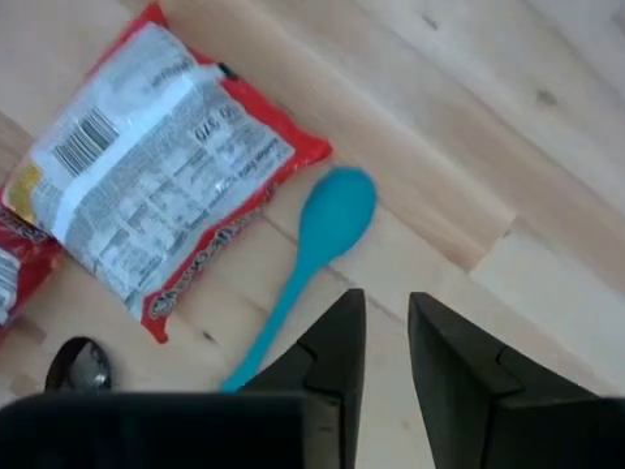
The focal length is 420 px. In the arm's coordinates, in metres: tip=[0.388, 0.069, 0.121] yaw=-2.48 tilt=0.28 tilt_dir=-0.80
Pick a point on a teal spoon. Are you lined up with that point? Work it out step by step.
Teal spoon: at (310, 250)
Where the gripper would land: (374, 250)
Offset right in the picture ≈ -0.036 m
Offset up in the picture ≈ 0.000 m
Picture right, in the arm's axes = (cos(yaw), sin(yaw)) = (cos(-2.48), sin(-2.48)) = (-0.789, -0.614)
Picture up, in the arm's axes = (-sin(yaw), cos(yaw)) = (0.614, -0.789)
Move = offset right · picture right + offset up · picture up = -0.036 · (-0.789, -0.614) + 0.000 · (0.614, -0.789) = (0.028, 0.022) m
Goal = tip + move = (0.388, 0.069) + (0.028, 0.022) = (0.416, 0.091) m
Length of the move = √(0.028² + 0.022²) = 0.036 m
Lined up (within 0.02 m)? 0.036 ≥ 0.02, so no
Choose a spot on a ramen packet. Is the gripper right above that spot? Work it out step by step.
Ramen packet: at (162, 159)
Where the gripper would land: (374, 250)
Offset right in the picture ≈ -0.100 m
Offset up in the picture ≈ 0.046 m
Picture right, in the arm's axes = (cos(yaw), sin(yaw)) = (cos(-2.48), sin(-2.48)) = (-0.789, -0.614)
Picture up, in the arm's axes = (-sin(yaw), cos(yaw)) = (0.614, -0.789)
Move = offset right · picture right + offset up · picture up = -0.100 · (-0.789, -0.614) + 0.046 · (0.614, -0.789) = (0.107, 0.025) m
Goal = tip + move = (0.388, 0.069) + (0.107, 0.025) = (0.495, 0.094) m
Length of the move = √(0.107² + 0.025²) = 0.110 m
Lined up (within 0.02 m)? 0.110 ≥ 0.02, so no
